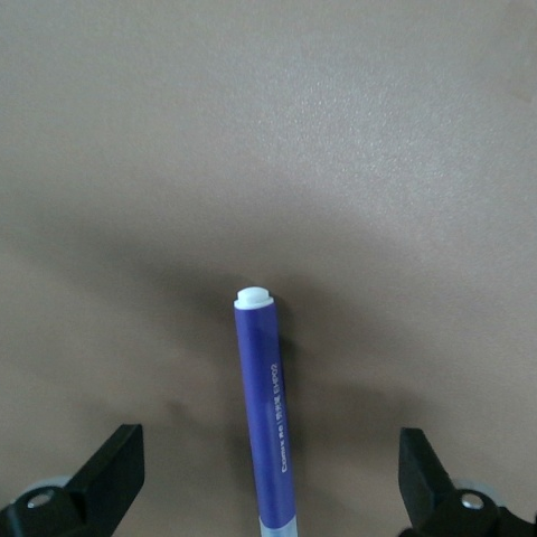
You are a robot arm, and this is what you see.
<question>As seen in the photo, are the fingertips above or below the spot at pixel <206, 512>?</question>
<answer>above</answer>
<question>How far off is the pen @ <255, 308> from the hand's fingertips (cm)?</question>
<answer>5.0</answer>
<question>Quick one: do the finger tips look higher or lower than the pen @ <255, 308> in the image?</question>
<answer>lower</answer>
